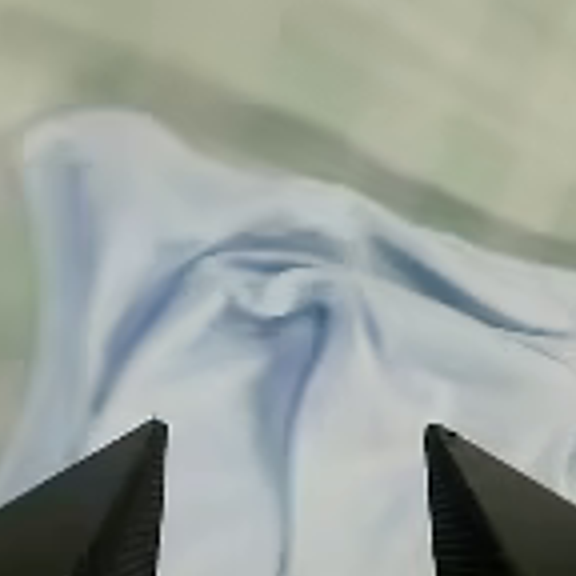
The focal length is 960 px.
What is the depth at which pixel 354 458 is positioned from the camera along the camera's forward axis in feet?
1.164

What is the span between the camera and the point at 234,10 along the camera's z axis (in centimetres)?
27.5

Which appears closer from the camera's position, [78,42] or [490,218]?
[78,42]

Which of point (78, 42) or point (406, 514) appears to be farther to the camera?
point (406, 514)

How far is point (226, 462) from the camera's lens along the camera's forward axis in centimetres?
32.0

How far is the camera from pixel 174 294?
0.951 feet

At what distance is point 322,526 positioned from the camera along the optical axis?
1.165ft

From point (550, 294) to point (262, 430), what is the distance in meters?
0.144

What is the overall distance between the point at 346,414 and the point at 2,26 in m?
0.178

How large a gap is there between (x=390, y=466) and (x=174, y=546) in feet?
0.306

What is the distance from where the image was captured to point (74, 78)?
0.254 meters

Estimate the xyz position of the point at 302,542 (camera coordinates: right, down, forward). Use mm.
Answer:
(5, 94, 352)

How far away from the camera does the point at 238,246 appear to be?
299 millimetres

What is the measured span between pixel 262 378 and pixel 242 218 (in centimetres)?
5.6

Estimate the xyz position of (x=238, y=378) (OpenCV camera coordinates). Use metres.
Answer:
(-0.016, 0.029, 0.314)

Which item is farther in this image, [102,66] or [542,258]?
[542,258]

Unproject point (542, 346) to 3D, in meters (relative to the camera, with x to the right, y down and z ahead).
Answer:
(0.106, 0.024, 0.396)

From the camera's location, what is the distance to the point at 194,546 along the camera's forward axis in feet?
1.056

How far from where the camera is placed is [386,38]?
30.9cm

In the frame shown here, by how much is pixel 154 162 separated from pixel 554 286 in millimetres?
194

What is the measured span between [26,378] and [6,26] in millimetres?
95
